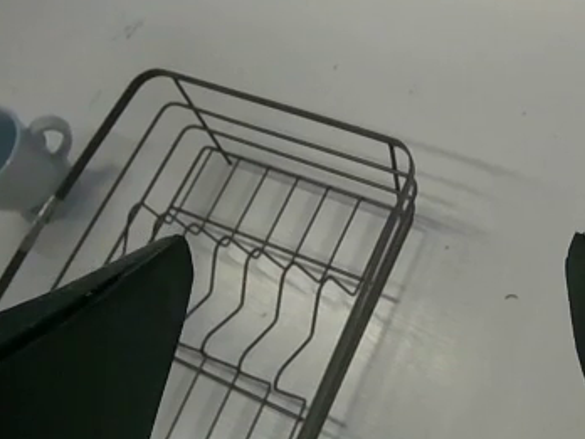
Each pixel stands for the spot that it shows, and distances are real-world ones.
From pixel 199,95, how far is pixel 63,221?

Looks like 0.174 m.

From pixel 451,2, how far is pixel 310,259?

Looks like 0.277 m.

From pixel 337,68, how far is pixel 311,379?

Looks like 0.285 m.

